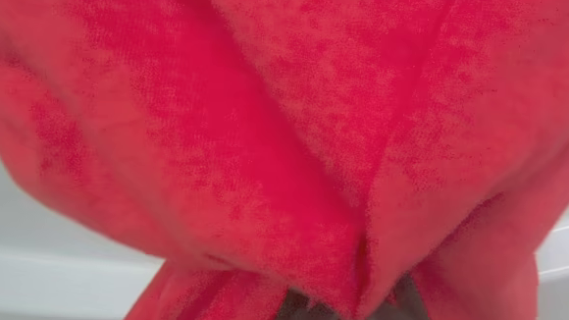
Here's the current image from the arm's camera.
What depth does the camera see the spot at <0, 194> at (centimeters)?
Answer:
18.6 cm.
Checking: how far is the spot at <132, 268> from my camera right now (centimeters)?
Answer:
21.7 cm.
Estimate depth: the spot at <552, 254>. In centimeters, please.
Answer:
19.0 cm.
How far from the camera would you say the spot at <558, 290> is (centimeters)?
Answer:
19.6 cm.
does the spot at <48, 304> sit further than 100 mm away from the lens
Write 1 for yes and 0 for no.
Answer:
1
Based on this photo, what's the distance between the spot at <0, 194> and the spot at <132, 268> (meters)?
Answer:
0.058 m.
